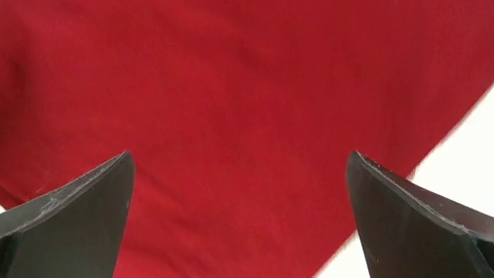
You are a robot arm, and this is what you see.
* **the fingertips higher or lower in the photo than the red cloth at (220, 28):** lower
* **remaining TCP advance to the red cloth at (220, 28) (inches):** 7.3
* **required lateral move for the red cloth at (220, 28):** left
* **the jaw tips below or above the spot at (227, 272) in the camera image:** above
